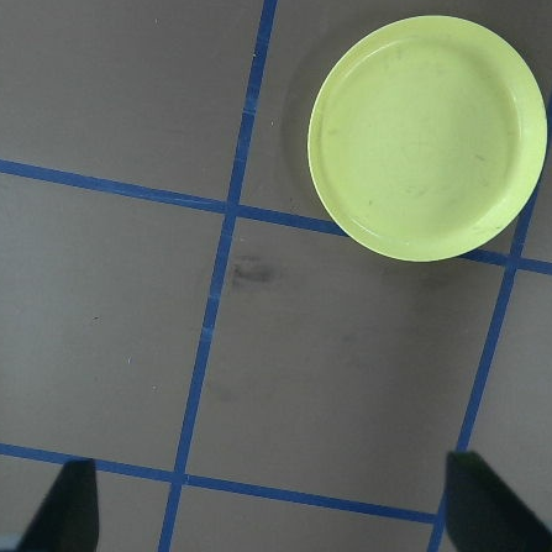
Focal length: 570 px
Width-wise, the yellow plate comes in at 18.4 centimetres.
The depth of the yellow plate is 45.0 centimetres.
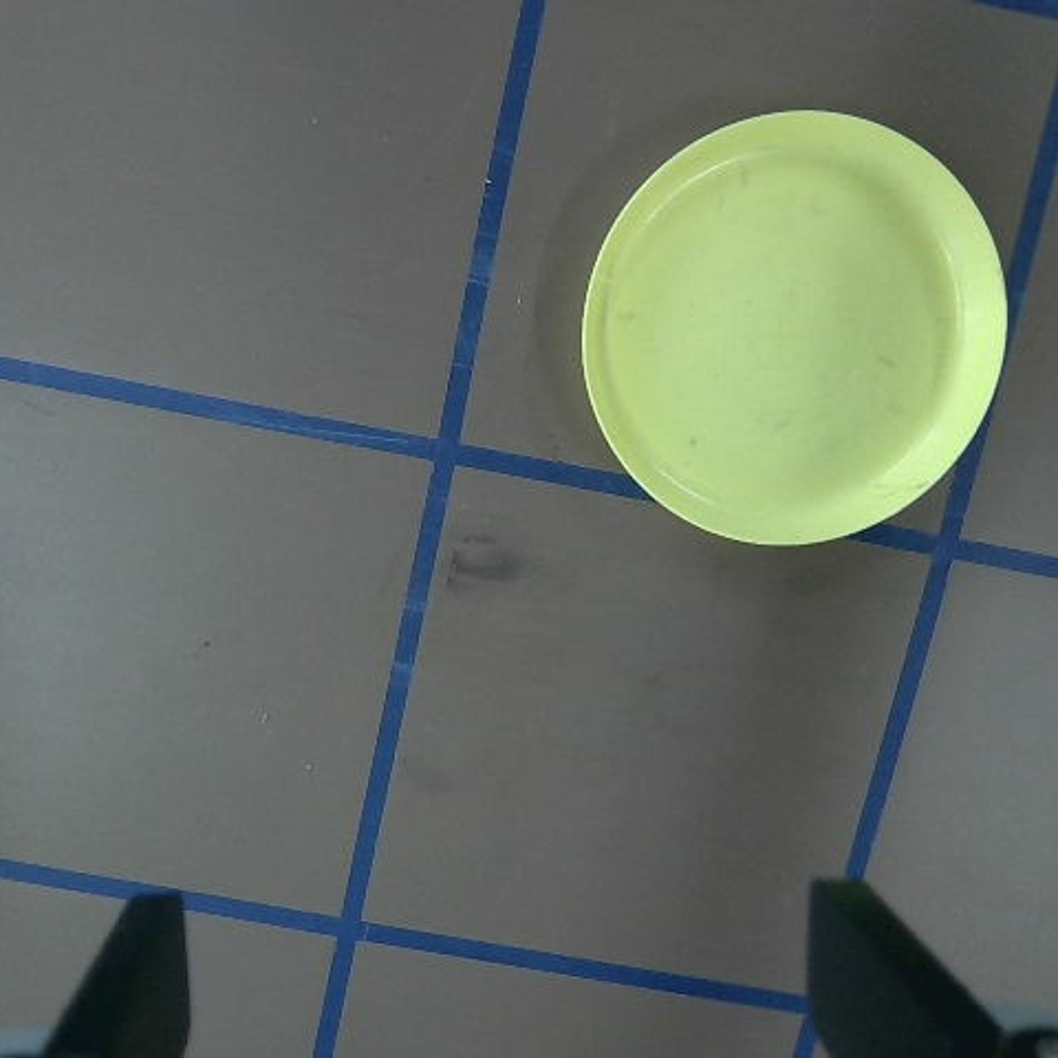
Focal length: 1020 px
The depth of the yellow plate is 45.3 centimetres.
